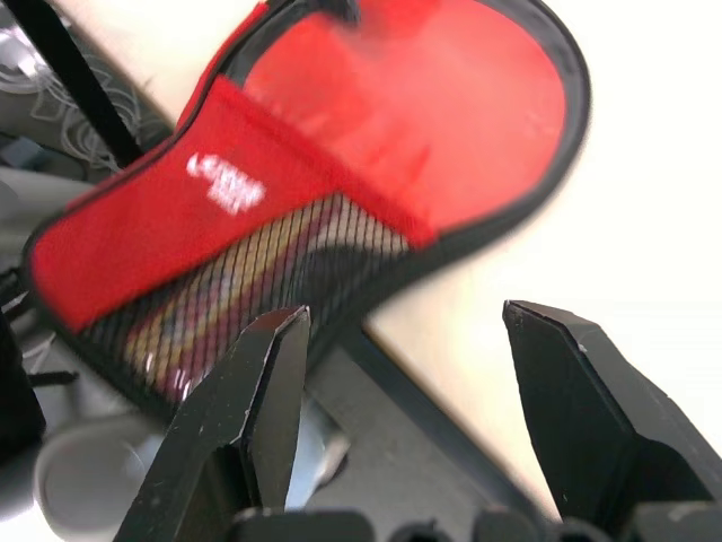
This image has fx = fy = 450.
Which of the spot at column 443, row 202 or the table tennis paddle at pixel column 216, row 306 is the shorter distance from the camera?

the table tennis paddle at pixel column 216, row 306

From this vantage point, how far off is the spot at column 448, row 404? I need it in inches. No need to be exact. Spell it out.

seven inches

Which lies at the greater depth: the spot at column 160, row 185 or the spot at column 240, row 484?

the spot at column 160, row 185

